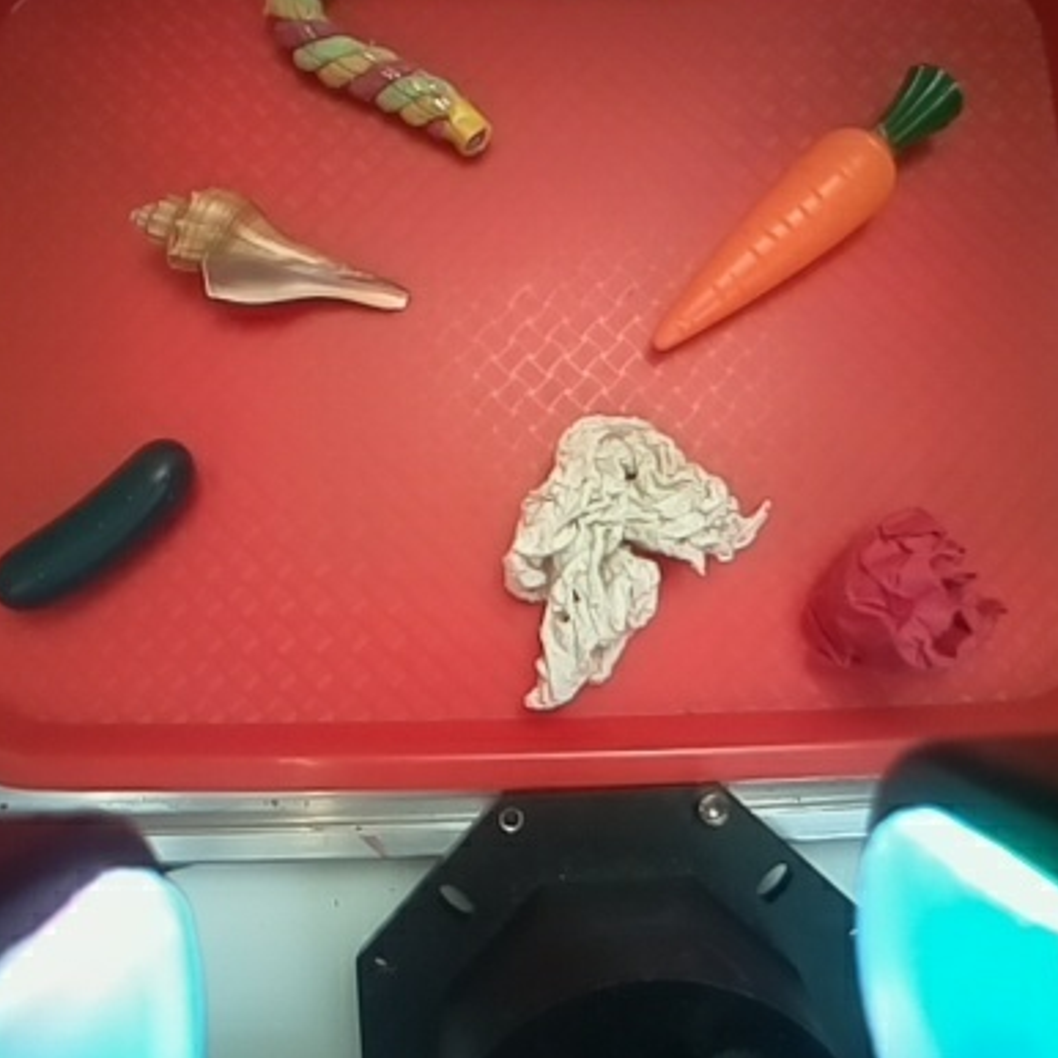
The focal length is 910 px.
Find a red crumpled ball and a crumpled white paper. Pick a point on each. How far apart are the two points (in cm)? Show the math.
Red crumpled ball: at (903, 598), depth ≈ 25.0 cm
Crumpled white paper: at (618, 544), depth ≈ 26.4 cm
Difference in the image plane ≈ 8.0 cm
Depth difference = 26.4 − 25.0 = 1.4 cm
Straight-line distance = √(difference in the image plane² + depth difference²) = √(8.0² + 1.4²) = 8.1 cm
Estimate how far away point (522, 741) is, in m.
0.268
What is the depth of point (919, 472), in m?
0.290
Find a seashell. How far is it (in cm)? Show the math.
Location: (259, 256)
Edges: (243, 306), (283, 235)
Apparent span = √((283 − 243)² + (306 − 235)²) = 81 px
True span ≈ 2.5 cm
Depth = focal length × true span / apparent span = 910 × 2.5 / 81 = 28.1 cm
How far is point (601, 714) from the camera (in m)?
0.278
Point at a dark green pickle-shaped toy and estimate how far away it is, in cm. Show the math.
Location: (91, 527)
Edges: (2, 604), (189, 460)
Apparent span = √((189 − 2)² + (604 − 460)²) = 236 px
True span ≈ 7.2 cm
Depth = focal length × true span / apparent span = 910 × 7.2 / 236 = 27.8 cm
